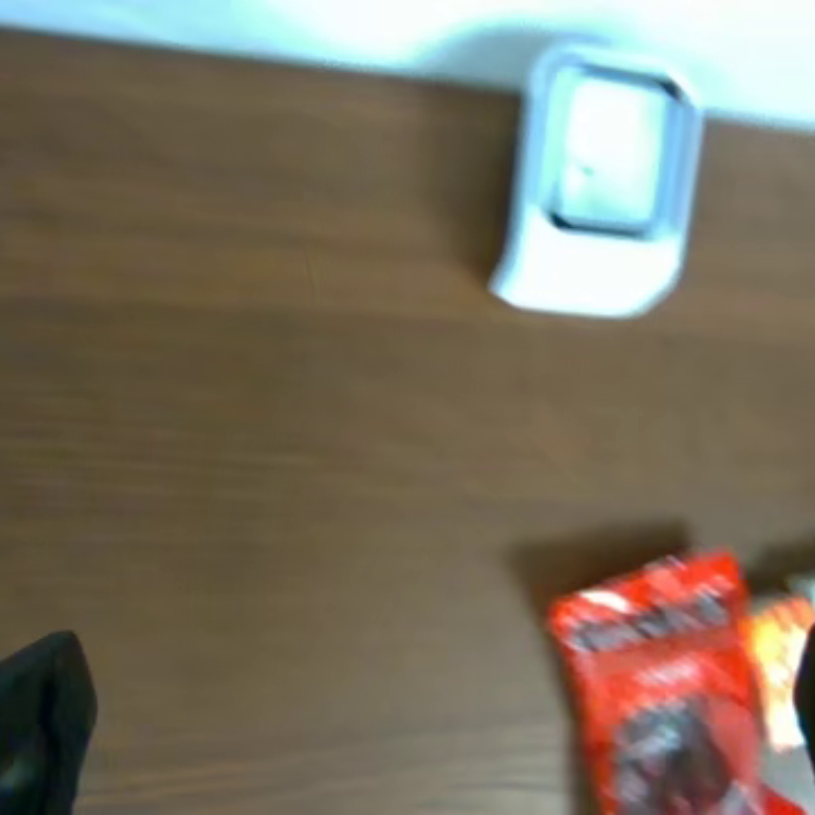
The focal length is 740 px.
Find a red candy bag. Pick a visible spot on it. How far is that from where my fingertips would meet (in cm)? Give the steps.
Where the fingertips would meet: at (443, 669), depth ≈ 9.5 cm
Red candy bag: at (646, 630), depth ≈ 40.6 cm
Forward = object depth − fingertip depth = 40.6 − 9.5 = 31.1 cm
Right of the fingertips ≈ 10.9 cm
Down from the fingertips ≈ 8.9 cm
Distance = √(forward² + right² + down²) = √(31.1² + 10.9² + 8.9²) = 34.1 cm
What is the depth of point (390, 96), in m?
0.448
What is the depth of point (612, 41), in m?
0.423
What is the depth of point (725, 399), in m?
0.466
